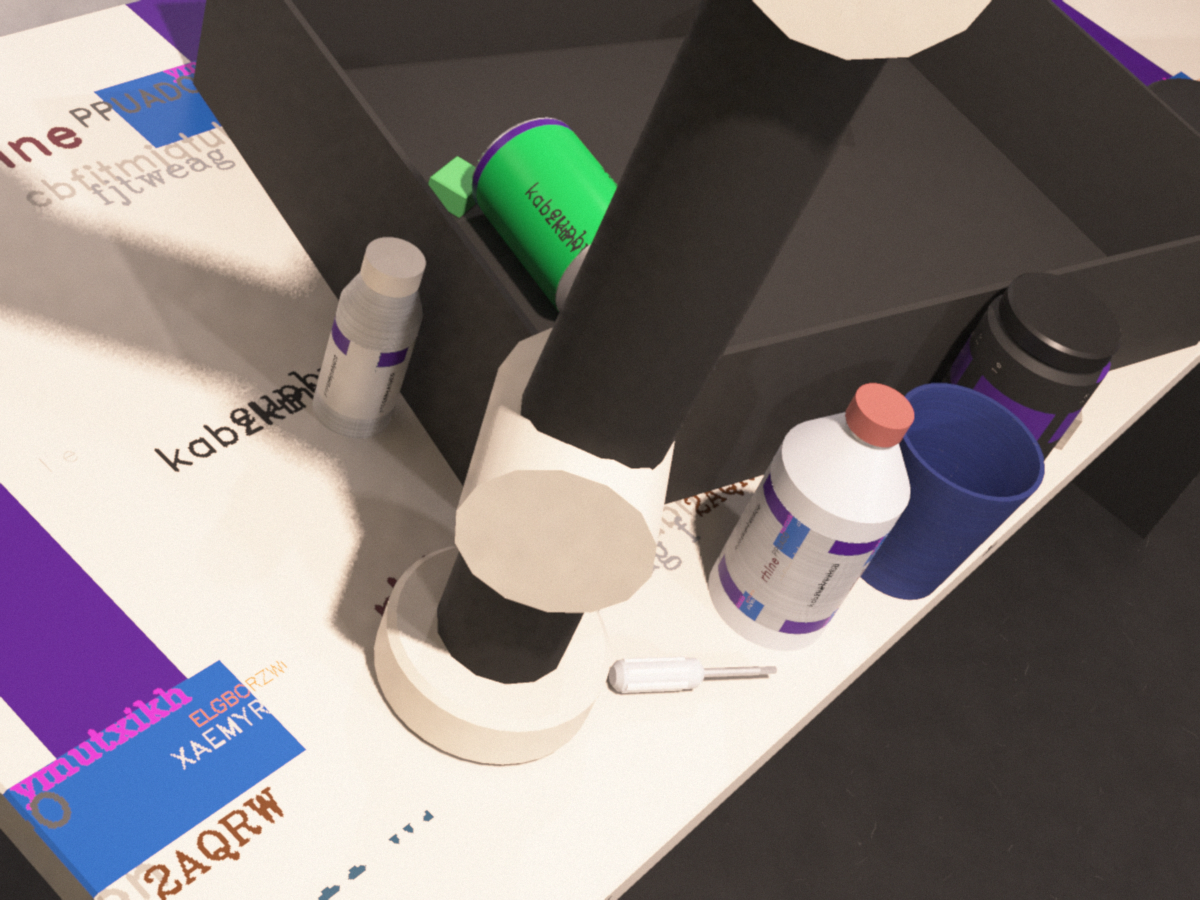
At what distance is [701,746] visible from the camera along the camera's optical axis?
32.06 inches

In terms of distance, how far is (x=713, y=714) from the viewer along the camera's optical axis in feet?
2.724

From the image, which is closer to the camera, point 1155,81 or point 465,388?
point 465,388

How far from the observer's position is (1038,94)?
4.128ft

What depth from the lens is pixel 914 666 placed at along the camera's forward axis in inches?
83.57

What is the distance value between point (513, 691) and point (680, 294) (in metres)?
0.243

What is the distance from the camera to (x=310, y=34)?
2.998ft

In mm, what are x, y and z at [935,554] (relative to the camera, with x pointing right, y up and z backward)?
(180, -56, -891)

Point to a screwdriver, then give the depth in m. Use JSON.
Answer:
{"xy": [670, 673], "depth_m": 0.820}

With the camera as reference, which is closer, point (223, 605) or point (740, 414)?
point (223, 605)

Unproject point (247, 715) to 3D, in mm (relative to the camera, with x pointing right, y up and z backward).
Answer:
(-159, -119, -748)

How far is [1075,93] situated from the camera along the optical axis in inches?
48.48

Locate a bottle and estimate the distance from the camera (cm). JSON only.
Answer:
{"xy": [371, 341], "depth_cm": 83.4}

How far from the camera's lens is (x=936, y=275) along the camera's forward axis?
115.3cm

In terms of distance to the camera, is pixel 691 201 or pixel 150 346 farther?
pixel 150 346

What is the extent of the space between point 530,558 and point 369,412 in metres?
0.223

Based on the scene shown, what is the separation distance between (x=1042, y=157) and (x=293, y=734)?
0.787m

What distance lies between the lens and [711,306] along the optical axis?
1.966ft

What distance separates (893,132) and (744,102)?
0.762m
